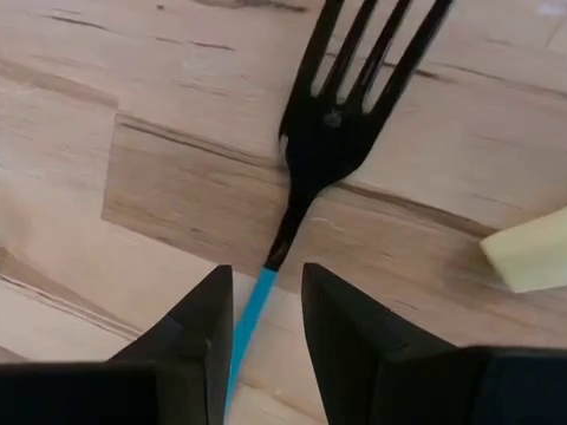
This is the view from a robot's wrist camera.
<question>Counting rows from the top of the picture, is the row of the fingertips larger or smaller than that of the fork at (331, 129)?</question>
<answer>larger</answer>
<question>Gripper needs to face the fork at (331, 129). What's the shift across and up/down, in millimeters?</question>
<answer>18 to the right, 40 up</answer>
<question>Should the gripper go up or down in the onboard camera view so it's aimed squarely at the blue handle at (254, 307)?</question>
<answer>down</answer>
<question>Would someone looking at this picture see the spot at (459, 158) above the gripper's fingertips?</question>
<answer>yes</answer>
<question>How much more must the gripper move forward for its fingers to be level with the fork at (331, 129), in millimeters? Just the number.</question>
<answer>11</answer>
